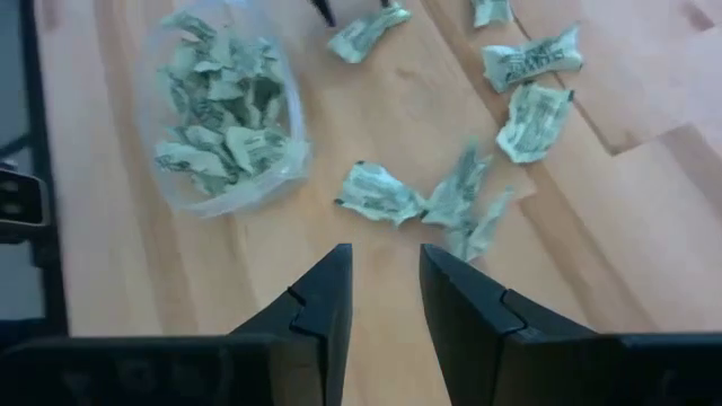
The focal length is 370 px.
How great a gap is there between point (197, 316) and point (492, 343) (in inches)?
8.54

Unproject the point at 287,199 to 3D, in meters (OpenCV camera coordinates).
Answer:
(-0.047, -0.001, 0.241)

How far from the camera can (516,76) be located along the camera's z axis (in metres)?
0.218

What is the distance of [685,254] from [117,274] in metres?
0.341

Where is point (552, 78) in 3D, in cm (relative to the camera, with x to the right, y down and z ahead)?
(11.6, -7.3, 21.9)

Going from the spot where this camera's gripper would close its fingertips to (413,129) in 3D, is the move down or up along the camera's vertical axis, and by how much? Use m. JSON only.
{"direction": "up", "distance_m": 0.064}

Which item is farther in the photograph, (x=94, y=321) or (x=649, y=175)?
(x=94, y=321)

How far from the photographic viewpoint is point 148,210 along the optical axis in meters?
0.265

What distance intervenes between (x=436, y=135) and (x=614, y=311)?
13.3 cm

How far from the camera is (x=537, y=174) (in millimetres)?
208

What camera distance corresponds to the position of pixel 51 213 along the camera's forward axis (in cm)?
28.1

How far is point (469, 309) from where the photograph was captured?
7.3cm

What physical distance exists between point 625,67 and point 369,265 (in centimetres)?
18.8

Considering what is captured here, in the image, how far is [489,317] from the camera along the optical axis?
6.6 centimetres

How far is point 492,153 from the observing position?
0.217 meters

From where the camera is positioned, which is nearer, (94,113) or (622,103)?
(622,103)

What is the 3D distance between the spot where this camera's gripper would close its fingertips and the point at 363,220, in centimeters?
11.6

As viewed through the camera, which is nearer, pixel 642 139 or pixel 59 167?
pixel 642 139

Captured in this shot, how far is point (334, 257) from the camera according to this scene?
0.096 m

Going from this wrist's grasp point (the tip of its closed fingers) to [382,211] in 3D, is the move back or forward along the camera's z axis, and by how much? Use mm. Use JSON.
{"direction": "forward", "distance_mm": 108}

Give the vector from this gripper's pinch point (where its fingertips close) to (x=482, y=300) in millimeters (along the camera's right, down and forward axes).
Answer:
(14, 1, -37)

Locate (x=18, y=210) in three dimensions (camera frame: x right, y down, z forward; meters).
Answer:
(-0.238, 0.006, 0.255)

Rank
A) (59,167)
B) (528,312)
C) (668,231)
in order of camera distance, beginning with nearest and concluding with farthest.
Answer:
1. (528,312)
2. (668,231)
3. (59,167)

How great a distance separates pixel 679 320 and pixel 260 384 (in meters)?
0.218

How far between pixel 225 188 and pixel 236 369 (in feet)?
0.669

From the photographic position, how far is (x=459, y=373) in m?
0.079

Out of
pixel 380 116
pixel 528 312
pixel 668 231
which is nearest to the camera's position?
pixel 528 312
